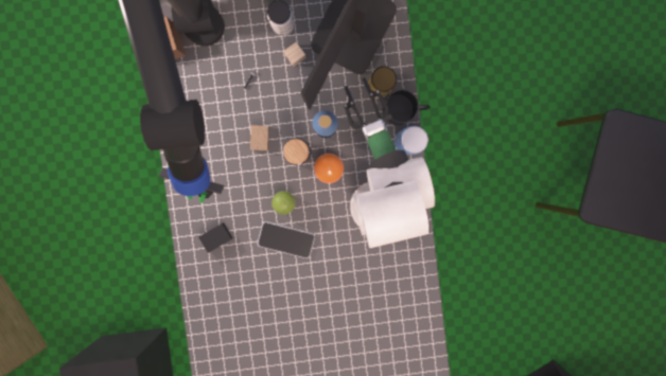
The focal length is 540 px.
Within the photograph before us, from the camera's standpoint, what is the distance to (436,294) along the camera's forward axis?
4.952 ft

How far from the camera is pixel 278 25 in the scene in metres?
1.373

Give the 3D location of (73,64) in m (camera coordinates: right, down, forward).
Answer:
(-1.121, -0.537, 2.379)

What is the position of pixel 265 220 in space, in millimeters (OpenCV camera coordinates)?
(-186, 91, 1497)

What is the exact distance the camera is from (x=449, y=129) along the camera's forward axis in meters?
2.399

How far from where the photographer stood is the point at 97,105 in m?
2.388

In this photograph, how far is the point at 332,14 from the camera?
146.1 cm

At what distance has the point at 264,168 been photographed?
1.490 meters

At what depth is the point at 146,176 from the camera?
7.886 feet

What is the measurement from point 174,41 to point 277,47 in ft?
0.875

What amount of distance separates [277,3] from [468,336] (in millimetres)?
1755

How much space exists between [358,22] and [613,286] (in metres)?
1.889

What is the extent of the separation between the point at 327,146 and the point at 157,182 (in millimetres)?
1192

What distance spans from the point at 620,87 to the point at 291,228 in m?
1.780

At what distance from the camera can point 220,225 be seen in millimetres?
1468

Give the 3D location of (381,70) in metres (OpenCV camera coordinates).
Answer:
(0.123, -0.298, 1.358)

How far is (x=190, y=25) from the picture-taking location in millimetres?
1334

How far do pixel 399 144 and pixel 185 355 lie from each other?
62.93 inches
